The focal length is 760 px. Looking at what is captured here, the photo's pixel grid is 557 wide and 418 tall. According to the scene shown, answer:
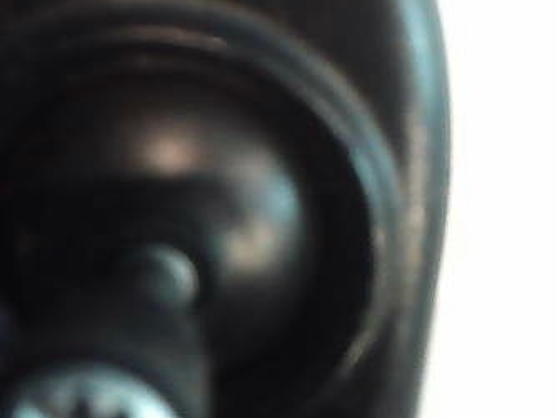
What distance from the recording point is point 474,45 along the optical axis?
8.5 centimetres

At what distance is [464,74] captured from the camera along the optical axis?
0.09 meters

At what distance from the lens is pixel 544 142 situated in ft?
0.29

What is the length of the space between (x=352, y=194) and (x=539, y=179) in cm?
4.8

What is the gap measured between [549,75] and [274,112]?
1.87 inches

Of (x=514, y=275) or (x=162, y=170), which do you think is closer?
(x=162, y=170)

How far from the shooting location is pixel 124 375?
41 mm

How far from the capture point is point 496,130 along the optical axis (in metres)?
0.09

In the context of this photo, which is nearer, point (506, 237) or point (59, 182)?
point (59, 182)

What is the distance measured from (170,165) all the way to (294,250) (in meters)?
0.01

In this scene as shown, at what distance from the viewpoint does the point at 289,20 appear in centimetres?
5.0

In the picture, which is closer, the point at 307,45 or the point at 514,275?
the point at 307,45

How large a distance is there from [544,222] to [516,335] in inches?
0.64

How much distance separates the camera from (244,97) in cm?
5.2

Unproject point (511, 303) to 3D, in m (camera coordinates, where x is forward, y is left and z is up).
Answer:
(0.099, -0.030, -0.012)

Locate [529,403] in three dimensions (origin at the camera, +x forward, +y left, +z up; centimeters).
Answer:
(10.5, -3.4, -2.6)

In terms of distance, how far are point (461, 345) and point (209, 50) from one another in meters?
0.07

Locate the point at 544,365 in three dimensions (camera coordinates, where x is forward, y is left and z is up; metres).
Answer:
(0.103, -0.035, -0.021)

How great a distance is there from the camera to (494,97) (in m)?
0.09

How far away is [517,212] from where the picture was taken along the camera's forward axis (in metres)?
0.09
